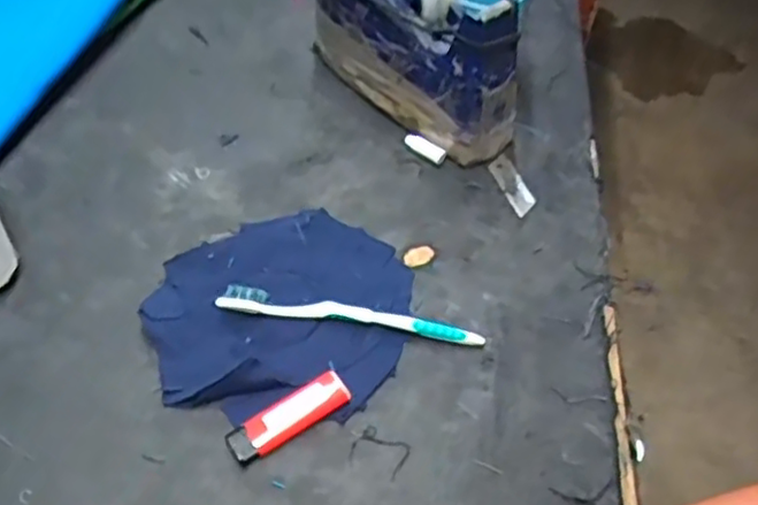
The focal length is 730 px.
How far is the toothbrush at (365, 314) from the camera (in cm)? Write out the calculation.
Edge pixels: (217, 297), (485, 340)
Real span parallel to the image plane: about 18.4 cm
Apparent span = sqrt((485 - 217)^2 + (340 - 297)^2) = 271 px
Depth = focal length * real span / apparent span = 730 * 18.4 / 271 = 49.6 cm
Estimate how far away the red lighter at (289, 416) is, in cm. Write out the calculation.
Edge pixels: (231, 452), (343, 383)
Real span parallel to the image plane: about 8.4 cm
Apparent span = sqrt((343 - 231)^2 + (452 - 383)^2) = 132 px
Depth = focal length * real span / apparent span = 730 * 8.4 / 132 = 46.5 cm
